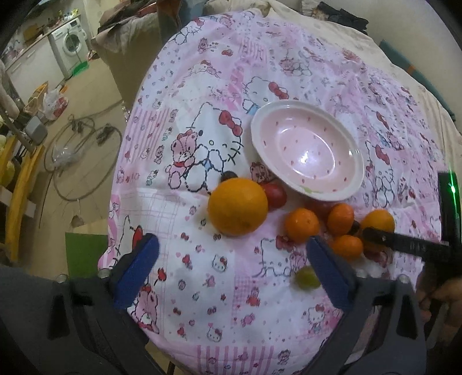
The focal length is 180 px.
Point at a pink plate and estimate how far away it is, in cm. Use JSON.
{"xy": [300, 142], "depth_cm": 27.6}
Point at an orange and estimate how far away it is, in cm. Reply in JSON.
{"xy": [238, 204], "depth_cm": 16.3}
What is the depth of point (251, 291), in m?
0.164
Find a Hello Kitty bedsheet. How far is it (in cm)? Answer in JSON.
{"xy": [220, 302], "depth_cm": 15.2}
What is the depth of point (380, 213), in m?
0.185
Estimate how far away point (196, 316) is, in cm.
14.1
